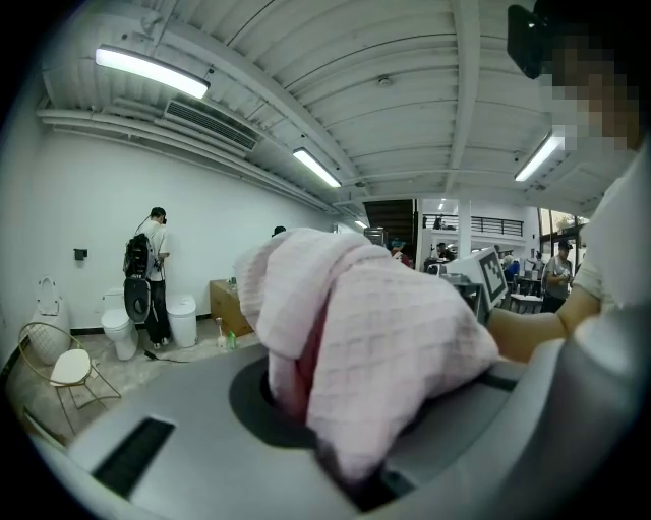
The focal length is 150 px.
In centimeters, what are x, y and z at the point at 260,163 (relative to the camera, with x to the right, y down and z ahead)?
(-130.4, -190.2, 258.1)

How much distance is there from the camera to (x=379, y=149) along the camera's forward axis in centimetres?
203.7

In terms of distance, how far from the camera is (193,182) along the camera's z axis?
5.775 ft

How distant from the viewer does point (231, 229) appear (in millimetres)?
2435

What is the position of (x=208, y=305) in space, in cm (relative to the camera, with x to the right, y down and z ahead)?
(-200.9, 76.8, 214.8)

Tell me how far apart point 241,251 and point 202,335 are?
157.1cm

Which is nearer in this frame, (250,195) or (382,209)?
(250,195)

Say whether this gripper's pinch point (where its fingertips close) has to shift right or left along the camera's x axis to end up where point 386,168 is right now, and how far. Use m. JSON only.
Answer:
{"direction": "right", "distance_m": 1.089}

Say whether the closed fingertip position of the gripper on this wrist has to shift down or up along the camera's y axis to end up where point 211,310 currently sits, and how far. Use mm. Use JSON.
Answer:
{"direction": "down", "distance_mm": 798}

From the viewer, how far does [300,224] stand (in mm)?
3969

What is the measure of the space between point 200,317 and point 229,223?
167.5 cm

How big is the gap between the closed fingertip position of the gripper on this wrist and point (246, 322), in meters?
2.308

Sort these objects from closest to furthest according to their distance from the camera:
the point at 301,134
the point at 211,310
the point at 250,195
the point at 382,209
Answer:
the point at 301,134 < the point at 211,310 < the point at 250,195 < the point at 382,209

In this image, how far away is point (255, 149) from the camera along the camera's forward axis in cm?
215.8

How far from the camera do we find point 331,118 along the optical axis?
4.953 ft

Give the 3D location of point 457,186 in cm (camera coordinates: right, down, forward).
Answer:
(277.4, -157.6, 252.2)

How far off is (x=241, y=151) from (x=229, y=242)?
1.502 meters

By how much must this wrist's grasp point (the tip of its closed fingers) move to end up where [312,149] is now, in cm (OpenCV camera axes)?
(-24.8, -185.2, 207.7)

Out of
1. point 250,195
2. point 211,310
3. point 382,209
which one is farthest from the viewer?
point 382,209

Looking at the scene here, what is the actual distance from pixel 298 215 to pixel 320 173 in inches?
66.94

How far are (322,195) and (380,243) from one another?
2.073 m

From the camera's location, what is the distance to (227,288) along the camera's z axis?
1.930 meters

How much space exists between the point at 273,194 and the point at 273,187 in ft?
0.616

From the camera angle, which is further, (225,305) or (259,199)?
(259,199)

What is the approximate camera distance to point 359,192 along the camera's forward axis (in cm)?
374.7

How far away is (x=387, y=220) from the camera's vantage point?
4.297 meters

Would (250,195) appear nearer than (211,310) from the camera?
No
